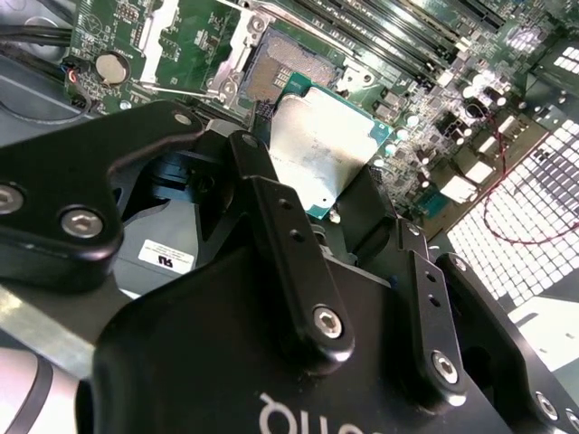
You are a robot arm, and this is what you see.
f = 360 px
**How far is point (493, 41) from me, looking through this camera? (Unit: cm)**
23.6 centimetres

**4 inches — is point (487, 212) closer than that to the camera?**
No

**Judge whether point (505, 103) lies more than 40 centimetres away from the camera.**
No

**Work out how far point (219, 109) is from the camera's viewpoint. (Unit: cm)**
26.9 centimetres

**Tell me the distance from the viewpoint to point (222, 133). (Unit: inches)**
4.9 inches

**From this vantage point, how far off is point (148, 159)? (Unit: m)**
0.092 metres

